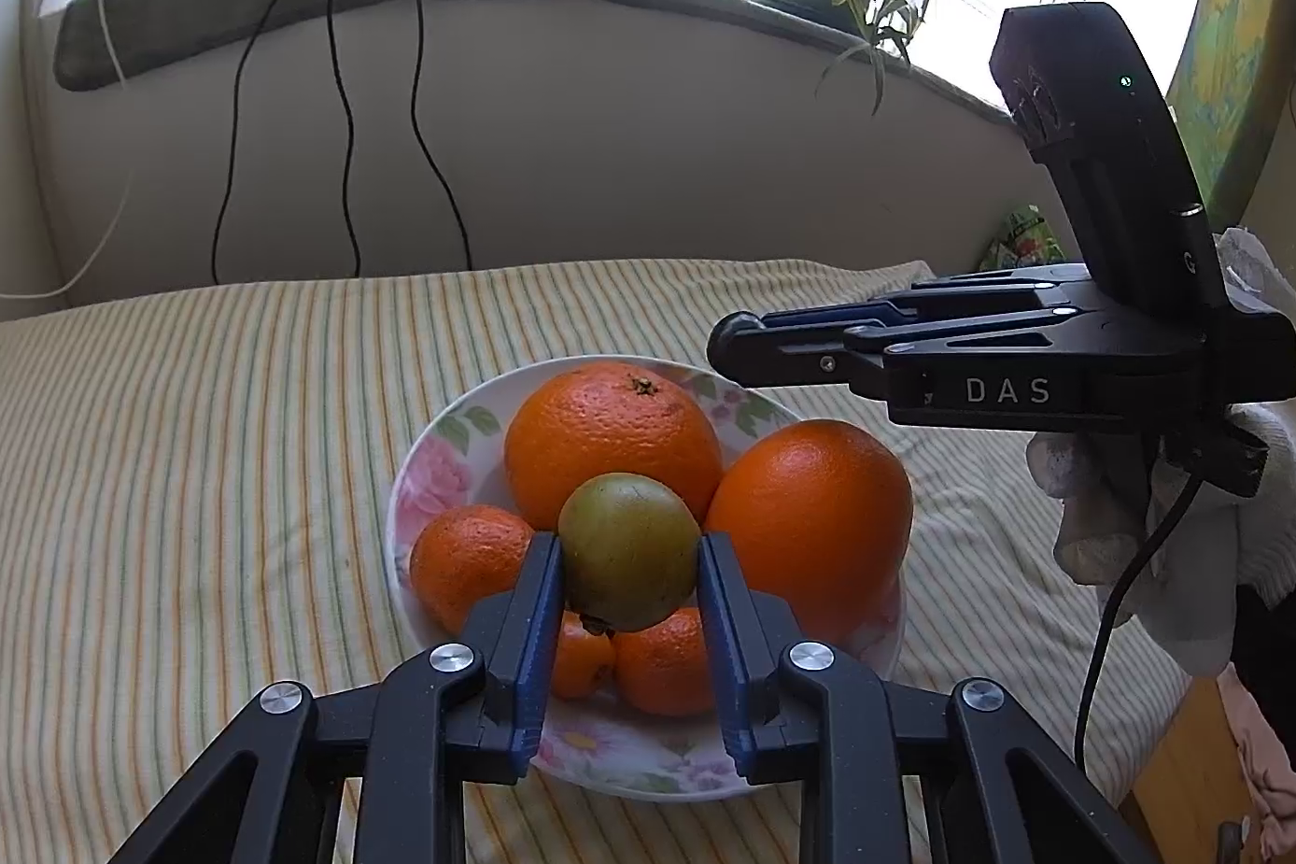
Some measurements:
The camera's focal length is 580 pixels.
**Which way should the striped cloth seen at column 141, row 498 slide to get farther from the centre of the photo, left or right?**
Left

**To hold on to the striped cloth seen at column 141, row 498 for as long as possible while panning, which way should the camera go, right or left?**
Left

